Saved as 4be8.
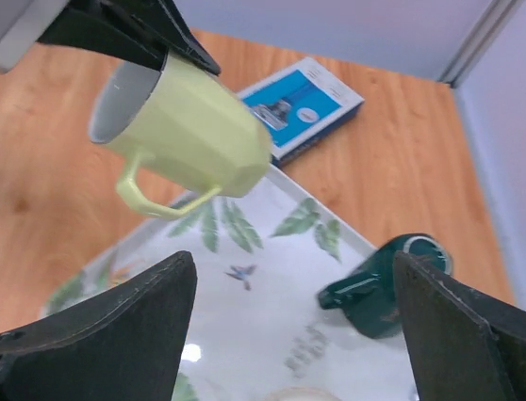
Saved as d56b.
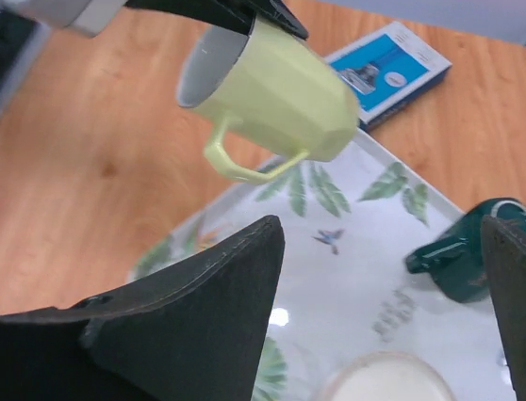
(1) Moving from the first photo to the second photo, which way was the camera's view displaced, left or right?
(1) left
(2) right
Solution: 1
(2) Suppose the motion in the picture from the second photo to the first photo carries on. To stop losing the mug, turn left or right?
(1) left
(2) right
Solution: 1
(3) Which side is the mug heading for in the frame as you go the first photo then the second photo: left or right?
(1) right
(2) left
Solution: 1
